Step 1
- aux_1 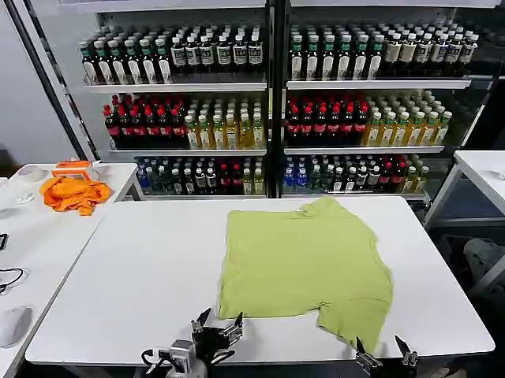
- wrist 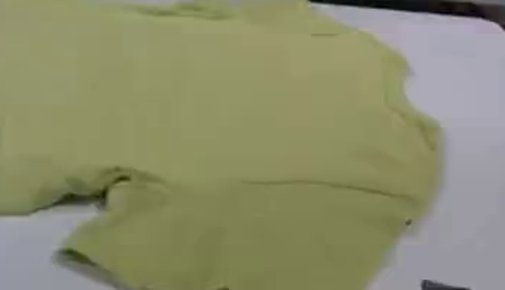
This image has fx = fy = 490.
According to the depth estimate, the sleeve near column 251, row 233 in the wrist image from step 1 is 284 millimetres from the camera.
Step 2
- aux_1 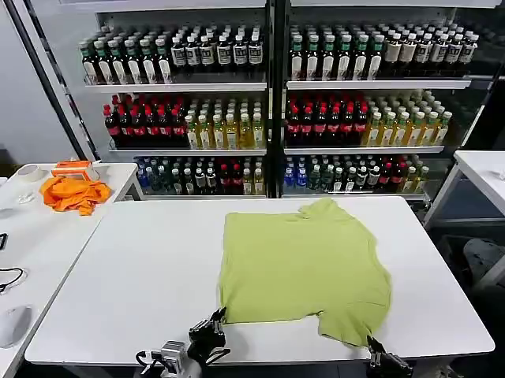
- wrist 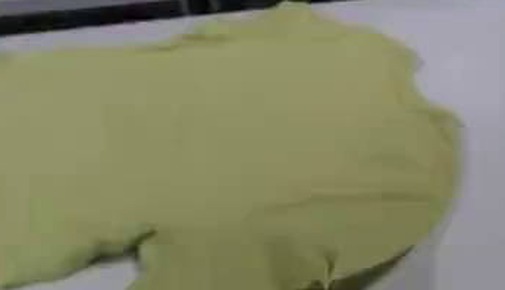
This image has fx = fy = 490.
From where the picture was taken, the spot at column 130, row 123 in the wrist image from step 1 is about 387 millimetres away.
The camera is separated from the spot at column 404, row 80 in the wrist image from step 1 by 502 millimetres.
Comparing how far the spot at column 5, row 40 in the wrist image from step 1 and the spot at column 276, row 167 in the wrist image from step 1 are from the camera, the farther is the spot at column 5, row 40 in the wrist image from step 1.
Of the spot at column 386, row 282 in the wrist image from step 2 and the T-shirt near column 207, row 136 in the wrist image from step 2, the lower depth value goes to the spot at column 386, row 282 in the wrist image from step 2.
